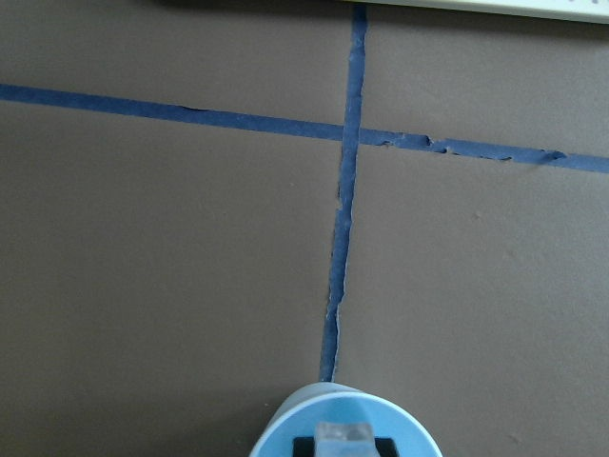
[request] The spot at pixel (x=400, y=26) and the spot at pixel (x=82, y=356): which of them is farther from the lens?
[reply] The spot at pixel (x=400, y=26) sits farther back.
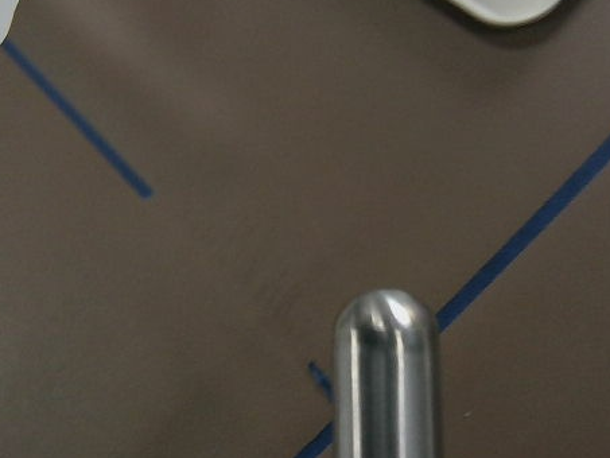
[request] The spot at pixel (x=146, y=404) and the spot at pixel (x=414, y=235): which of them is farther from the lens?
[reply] The spot at pixel (x=146, y=404) sits farther back.
